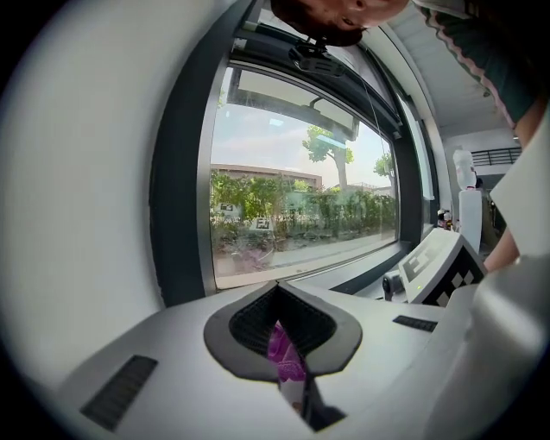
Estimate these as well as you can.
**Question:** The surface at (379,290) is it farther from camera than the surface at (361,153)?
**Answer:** no

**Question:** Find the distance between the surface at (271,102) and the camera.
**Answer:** Around 266 millimetres.

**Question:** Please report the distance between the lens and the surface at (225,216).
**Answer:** Roughly 247 millimetres.

